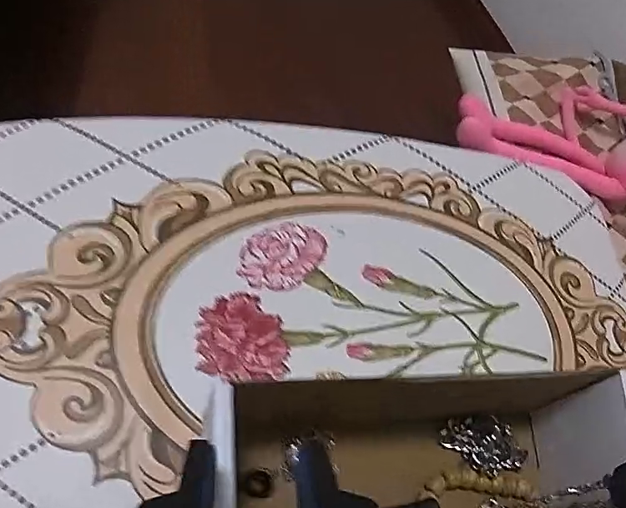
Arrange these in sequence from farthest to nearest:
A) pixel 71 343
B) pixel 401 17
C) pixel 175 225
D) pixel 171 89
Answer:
pixel 401 17
pixel 171 89
pixel 175 225
pixel 71 343

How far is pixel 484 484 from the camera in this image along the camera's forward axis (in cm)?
22.1

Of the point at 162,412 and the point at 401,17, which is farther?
the point at 401,17

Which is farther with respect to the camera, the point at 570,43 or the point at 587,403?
the point at 570,43

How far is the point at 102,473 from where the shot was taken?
0.187m

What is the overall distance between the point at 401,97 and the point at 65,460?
3.396 ft

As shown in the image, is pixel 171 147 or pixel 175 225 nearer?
pixel 175 225

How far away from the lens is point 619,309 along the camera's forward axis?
1.036 feet

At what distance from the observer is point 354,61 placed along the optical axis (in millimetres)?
1098

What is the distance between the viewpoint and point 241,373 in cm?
22.6

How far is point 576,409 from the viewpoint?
21.9cm

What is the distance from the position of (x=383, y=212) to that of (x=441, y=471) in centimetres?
14.6

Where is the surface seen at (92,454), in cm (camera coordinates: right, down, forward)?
(-9.3, 8.4, 19.0)

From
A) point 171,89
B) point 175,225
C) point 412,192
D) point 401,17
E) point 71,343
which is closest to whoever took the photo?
point 71,343

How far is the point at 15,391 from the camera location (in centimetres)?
19.3

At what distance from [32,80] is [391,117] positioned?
28.38 inches

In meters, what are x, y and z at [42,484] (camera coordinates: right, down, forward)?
(-0.113, 0.095, 0.177)

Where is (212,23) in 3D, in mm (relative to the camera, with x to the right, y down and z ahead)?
(-208, -520, 1049)

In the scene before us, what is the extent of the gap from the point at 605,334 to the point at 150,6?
111.3cm

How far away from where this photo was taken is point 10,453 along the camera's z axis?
179 mm

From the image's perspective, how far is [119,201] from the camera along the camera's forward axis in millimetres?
254

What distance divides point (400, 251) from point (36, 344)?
19.5 cm

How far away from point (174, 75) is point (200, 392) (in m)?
0.859
